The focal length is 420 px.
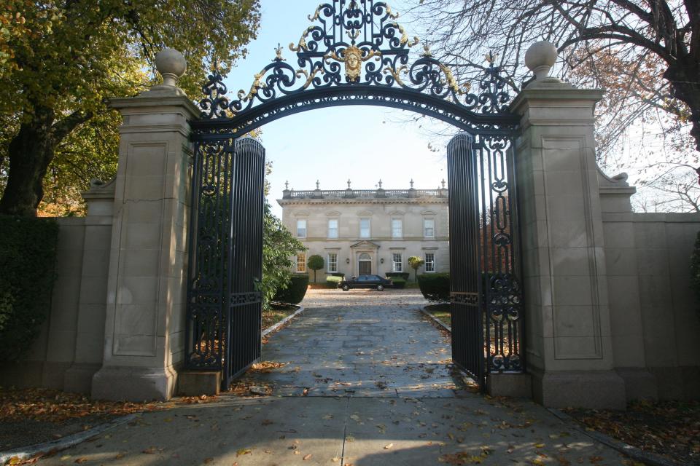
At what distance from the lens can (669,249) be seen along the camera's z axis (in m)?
5.23

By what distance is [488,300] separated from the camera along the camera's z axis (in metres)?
5.26

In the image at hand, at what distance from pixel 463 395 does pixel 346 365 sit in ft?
7.66

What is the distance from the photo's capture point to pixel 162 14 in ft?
28.0

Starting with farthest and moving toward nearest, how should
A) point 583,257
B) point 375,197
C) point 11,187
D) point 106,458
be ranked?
point 375,197
point 11,187
point 583,257
point 106,458

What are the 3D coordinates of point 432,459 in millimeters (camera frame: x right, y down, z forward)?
(676, 1865, 3439)

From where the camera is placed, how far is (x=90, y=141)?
39.2 feet

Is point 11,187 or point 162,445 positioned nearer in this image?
point 162,445

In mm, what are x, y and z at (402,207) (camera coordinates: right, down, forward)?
(5452, -2631, 43656)

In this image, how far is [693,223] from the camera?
17.4ft

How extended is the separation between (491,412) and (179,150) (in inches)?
191

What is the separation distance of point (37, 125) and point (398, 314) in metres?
11.9

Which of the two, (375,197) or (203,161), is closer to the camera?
(203,161)

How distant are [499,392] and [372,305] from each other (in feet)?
46.9

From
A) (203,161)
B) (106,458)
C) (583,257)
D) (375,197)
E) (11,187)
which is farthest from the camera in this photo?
(375,197)

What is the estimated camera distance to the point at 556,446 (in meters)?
3.69

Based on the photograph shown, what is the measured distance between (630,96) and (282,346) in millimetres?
9258

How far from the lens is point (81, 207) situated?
1512cm

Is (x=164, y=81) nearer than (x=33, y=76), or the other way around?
(x=164, y=81)

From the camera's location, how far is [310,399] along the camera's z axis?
16.4 feet

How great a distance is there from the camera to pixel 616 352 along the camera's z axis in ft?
16.4

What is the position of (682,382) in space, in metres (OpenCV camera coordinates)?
(3.99, 1.80, 5.02)

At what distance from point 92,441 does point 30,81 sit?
6.29 m
